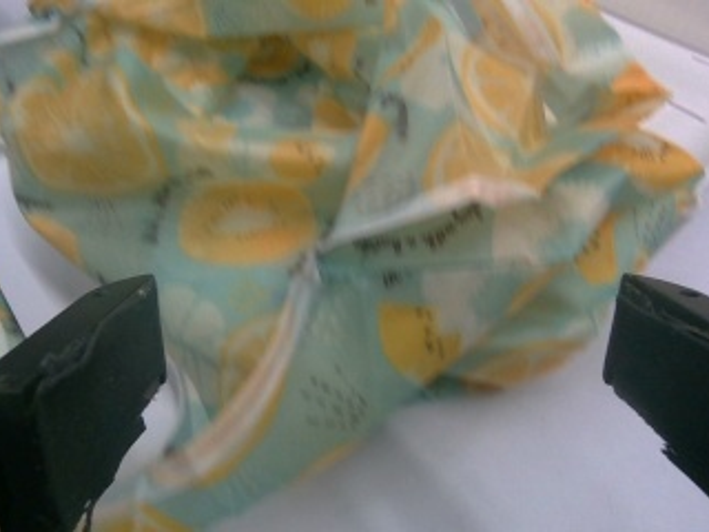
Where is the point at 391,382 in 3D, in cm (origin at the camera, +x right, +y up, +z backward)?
(1.0, -3.3, -13.8)

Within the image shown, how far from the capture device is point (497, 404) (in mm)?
170

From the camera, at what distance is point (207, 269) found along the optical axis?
15.3 cm

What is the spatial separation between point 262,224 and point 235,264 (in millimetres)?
16

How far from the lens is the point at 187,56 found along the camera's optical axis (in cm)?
24.8

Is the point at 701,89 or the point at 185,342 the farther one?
the point at 701,89

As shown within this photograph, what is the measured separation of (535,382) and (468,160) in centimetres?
9.0

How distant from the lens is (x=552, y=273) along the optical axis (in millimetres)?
136

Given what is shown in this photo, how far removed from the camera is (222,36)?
0.236 m

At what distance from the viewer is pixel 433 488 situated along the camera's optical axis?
0.154 m

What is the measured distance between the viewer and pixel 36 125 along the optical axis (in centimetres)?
16.3

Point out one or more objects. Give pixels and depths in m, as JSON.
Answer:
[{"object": "cloth", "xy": [317, 189], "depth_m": 0.157}]

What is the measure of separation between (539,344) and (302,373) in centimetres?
7.7

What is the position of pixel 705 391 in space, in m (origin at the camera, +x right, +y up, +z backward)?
(0.050, -0.018, -0.069)

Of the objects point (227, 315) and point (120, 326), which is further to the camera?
point (227, 315)

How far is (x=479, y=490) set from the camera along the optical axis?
15.4cm

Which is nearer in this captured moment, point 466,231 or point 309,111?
point 466,231

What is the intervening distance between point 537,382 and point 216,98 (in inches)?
8.09
